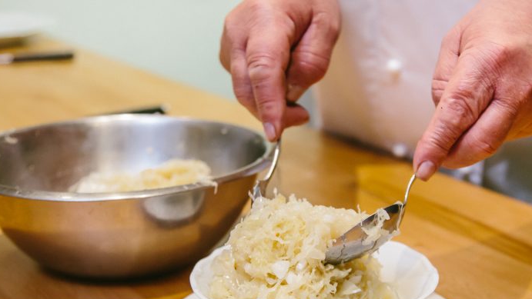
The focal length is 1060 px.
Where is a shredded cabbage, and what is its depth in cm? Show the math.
Location: (296, 266)
Edges: (222, 252), (394, 292)
Span in the image = √((394 − 222)² + (292 − 252)²) = 177 px
Real span ≈ 11.4 cm
Distance from the camera = focal length × real span ÷ span in the image = 1060 × 11.4 ÷ 177 = 68.3 cm
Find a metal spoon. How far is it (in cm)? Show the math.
Location: (359, 236)
Edges: (326, 263), (415, 177)
Span in the image = √((415 − 326)² + (263 − 177)²) = 124 px
Real span ≈ 7.9 cm
Distance from the camera = focal length × real span ÷ span in the image = 1060 × 7.9 ÷ 124 = 67.5 cm
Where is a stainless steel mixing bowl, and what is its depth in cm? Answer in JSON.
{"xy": [112, 218], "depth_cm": 75.1}
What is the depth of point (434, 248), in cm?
87.9
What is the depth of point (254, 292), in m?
0.668
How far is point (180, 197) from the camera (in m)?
0.761
